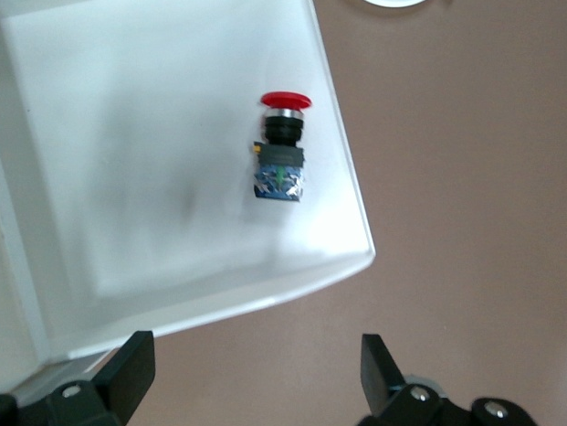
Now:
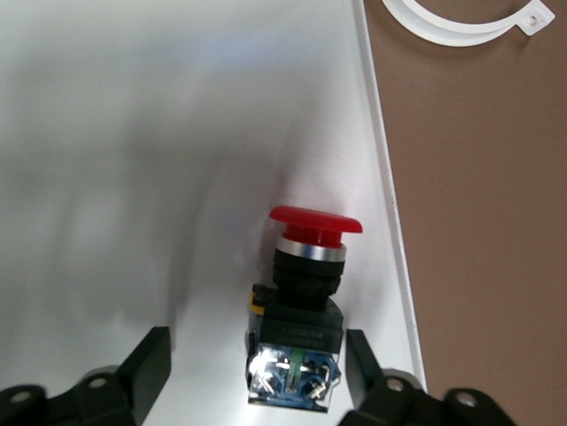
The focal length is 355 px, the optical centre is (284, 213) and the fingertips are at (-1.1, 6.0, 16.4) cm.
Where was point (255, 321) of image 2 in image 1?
[256, 157]
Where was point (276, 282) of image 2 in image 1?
[266, 137]
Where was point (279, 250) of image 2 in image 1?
[267, 116]
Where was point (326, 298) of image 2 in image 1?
[294, 141]
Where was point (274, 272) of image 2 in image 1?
[265, 132]
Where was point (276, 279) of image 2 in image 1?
[266, 134]
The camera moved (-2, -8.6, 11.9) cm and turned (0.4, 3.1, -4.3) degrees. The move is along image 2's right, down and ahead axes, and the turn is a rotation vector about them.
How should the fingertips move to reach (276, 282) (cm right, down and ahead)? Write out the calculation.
Match in image 1: (266, 137)
Lens distortion: small
With the camera's turn undone = (266, 137) rotated by (-0.4, -3.1, 4.3) degrees = (252, 137)
Disparity in y = 137 - 282 = -145 px
Pixels from centre = 137 - 213 = -76 px
Depth = (focal length · move down - pixels from centre · move ahead) / disparity = (355 · (-8.6) - (-76) · 11.9) / (-145) = (-3053 - (-904.4)) / (-145) = -2148.6 / (-145) = 14.8 cm
Right of the camera = (x - centre x) · depth / focal length = (276 - 284) · 14.8 / 355 = -0.3 cm
Down from the camera = (y - centre y) · depth / focal length = (282 - 213) · 14.8 / 355 = 2.9 cm
From the fingertips = (right, down, depth) - fingertips = (-0.3, 2.9, 14.8) - (-1.1, 6.0, 16.4) = (0.8, -3.1, -1.6) cm
Is that point where the fingertips would close? no
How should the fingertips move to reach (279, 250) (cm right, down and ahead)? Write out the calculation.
Match in image 1: (267, 116)
Lens distortion: small
With the camera's turn undone = (267, 116) rotated by (-0.4, -3.1, 4.3) degrees = (255, 117)
Disparity in y = 117 - 250 = -133 px
Pixels from centre = 117 - 213 = -96 px
Depth = (focal length · move down - pixels from centre · move ahead) / disparity = (355 · (-8.6) - (-96) · 11.9) / (-133) = (-3053 - (-1142.4)) / (-133) = -1910.6 / (-133) = 14.4 cm
Right of the camera = (x - centre x) · depth / focal length = (279 - 284) · 14.4 / 355 = -0.2 cm
Down from the camera = (y - centre y) · depth / focal length = (250 - 213) · 14.4 / 355 = 1.5 cm
From the fingertips = (right, down, depth) - fingertips = (-0.2, 1.5, 14.4) - (-1.1, 6.0, 16.4) = (0.9, -4.5, -2.0) cm
Is that point where the fingertips would close? no
